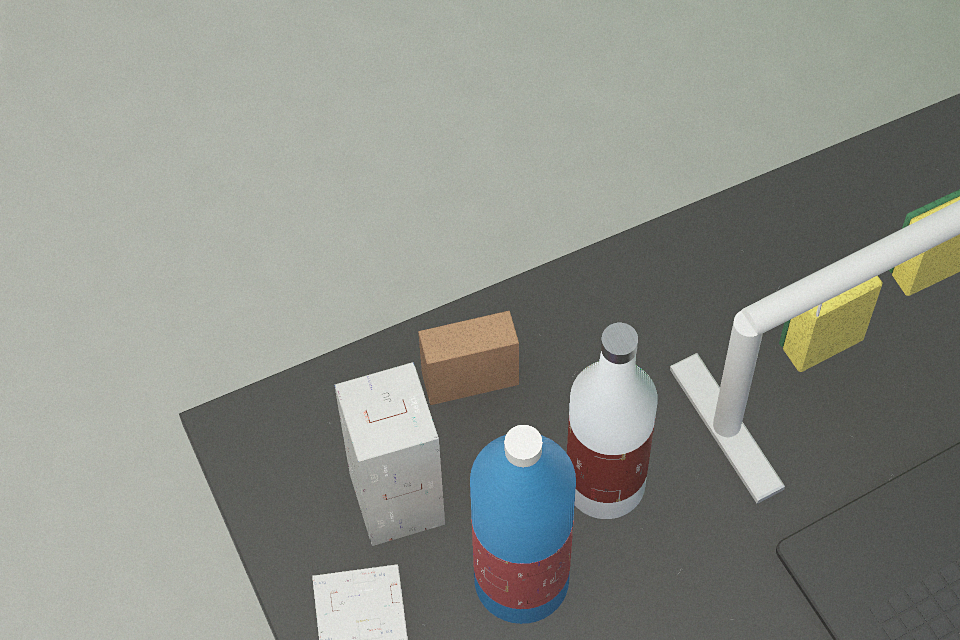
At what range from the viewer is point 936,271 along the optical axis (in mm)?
1950

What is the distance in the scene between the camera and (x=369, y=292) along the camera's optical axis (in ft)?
9.328

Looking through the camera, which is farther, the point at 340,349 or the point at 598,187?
the point at 598,187

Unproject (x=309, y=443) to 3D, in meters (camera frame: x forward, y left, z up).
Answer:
(2.026, 0.163, -0.118)

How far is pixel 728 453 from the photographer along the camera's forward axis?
2003 mm

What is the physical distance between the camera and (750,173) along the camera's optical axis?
9.581 ft

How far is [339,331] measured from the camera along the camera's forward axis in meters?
2.817

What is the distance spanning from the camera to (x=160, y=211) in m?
2.905

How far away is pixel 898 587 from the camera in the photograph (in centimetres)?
193.9

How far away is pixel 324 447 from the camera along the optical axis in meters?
2.024

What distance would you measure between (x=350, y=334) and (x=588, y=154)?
42.6 centimetres

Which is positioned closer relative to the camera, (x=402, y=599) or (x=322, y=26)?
(x=402, y=599)

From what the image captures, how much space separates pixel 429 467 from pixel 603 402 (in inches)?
6.74

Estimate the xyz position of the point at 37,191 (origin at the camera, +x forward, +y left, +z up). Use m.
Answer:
(2.922, 0.611, 0.177)

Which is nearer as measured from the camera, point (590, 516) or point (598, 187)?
point (590, 516)

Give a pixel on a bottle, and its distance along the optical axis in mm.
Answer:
[611, 427], 1813 mm

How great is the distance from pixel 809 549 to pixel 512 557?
0.323m

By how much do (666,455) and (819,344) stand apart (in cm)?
18.3
